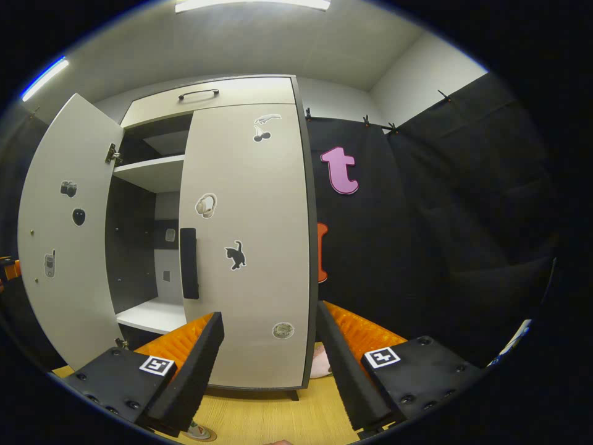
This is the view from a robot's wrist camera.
Q1. How far is the black handle located at [188, 262] from me, looking through this camera? Answer in centimeters. Leave out the unit.
A1. 30.9

Q2. Which is closer to where the photo was taken from, point [274, 246] or point [160, 298]?
A2. point [274, 246]

Q3. How far does point [256, 330] lie from the point of view of this shot? Answer in centimeters. Leave out the unit.
A3. 33.1

Q4. Please estimate how far point [160, 298] lies from the black handle located at [188, 262]. Answer in centimeters. Leave out the unit.
A4. 46.9

Q5. How far back from the lens is point [401, 130]? Answer in centimeters. Leave out the unit.
A5. 94.9

Q6. Estimate the camera's range to point [257, 156]. Answer in centimeters. Leave out the unit.
A6. 38.1

Q7. Estimate how far from the lens point [147, 190] is. Answer in centimeters. Leave out the unit.
A7. 54.0

Q8. How far from the camera would you say point [391, 127] is? Answer in centimeters. Leave out the unit.
A8. 109.1

